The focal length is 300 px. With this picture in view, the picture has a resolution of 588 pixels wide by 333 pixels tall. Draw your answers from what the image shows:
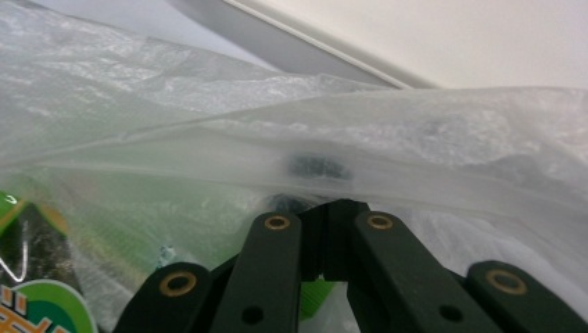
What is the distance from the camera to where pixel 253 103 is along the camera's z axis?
0.119m

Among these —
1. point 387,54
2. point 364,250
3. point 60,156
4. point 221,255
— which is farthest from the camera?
point 387,54

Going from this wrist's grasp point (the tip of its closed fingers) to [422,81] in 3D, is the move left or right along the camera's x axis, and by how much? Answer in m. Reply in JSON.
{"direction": "right", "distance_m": 0.045}

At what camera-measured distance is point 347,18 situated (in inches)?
5.75

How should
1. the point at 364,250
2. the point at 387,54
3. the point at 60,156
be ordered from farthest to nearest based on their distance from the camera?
the point at 387,54 > the point at 60,156 > the point at 364,250

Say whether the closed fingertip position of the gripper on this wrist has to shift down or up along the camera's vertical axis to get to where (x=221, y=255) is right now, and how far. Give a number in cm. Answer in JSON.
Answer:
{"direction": "down", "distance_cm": 2.0}

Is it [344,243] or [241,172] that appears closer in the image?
[344,243]

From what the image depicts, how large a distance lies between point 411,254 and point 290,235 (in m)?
0.026

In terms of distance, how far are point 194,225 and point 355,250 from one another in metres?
0.051

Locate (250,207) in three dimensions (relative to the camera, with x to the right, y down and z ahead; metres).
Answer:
(-0.014, 0.013, 0.095)

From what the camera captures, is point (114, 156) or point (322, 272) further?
point (114, 156)

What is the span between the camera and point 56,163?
108 mm

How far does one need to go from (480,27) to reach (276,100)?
0.317 ft

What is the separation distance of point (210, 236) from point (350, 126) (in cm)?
5.8

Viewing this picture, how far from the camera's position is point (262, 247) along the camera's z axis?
2.51 inches

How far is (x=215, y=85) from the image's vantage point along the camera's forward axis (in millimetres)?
128

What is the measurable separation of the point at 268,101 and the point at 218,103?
0.068 ft

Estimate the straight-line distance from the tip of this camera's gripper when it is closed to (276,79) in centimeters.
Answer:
4.6

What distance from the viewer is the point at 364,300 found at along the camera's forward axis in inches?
2.71

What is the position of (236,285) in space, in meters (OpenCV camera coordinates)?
(-0.010, 0.021, 0.054)

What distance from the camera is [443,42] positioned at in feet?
0.433

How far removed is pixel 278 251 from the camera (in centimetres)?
6.3

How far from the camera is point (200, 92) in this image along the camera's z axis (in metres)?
0.127

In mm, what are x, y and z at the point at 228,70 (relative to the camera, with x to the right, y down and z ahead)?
(-29, -42, 133)

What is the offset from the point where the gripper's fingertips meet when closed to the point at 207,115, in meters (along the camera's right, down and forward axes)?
(-0.042, -0.026, 0.005)

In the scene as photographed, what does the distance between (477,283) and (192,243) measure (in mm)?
74

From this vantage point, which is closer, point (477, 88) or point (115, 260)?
point (115, 260)
